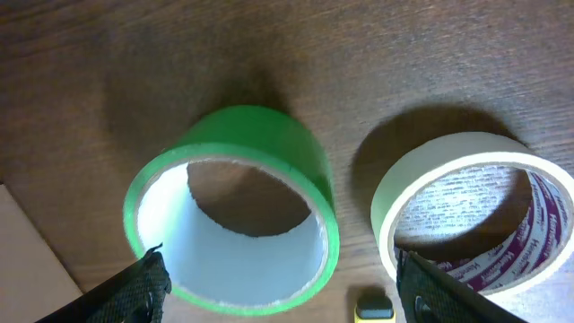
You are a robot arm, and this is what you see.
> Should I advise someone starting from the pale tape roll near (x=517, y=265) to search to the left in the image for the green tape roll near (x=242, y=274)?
yes
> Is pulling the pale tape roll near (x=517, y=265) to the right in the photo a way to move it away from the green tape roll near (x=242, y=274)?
yes
